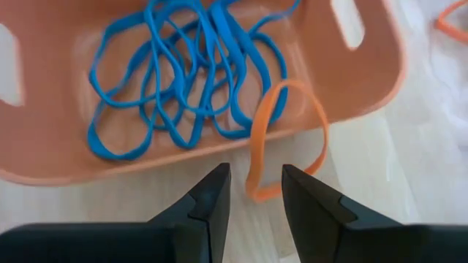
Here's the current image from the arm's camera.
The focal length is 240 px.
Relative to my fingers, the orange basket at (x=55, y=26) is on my left.
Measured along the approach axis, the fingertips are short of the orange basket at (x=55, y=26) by 3.6 centimetres.
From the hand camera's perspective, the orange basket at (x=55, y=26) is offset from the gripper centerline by 6.4 centimetres up.
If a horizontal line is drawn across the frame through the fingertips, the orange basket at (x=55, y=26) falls above it.
